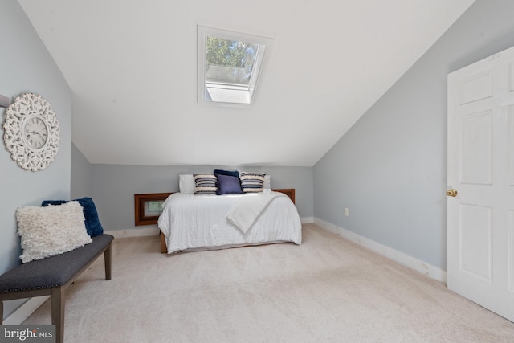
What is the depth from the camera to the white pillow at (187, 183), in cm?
374.8
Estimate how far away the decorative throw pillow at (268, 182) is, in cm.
409.0
